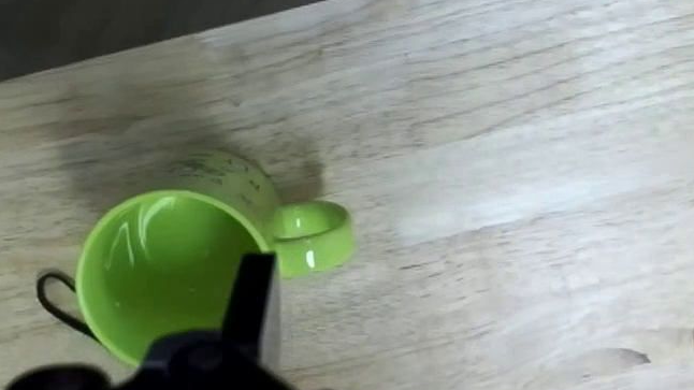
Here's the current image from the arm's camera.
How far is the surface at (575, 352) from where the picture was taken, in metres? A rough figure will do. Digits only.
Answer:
0.45
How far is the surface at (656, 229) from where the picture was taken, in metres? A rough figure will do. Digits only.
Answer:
0.44
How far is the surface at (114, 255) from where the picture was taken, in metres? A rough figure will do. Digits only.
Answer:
0.38
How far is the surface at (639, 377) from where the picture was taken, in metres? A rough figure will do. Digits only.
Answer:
0.46
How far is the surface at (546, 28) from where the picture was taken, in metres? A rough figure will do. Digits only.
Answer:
0.41
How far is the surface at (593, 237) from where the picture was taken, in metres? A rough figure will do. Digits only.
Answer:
0.44
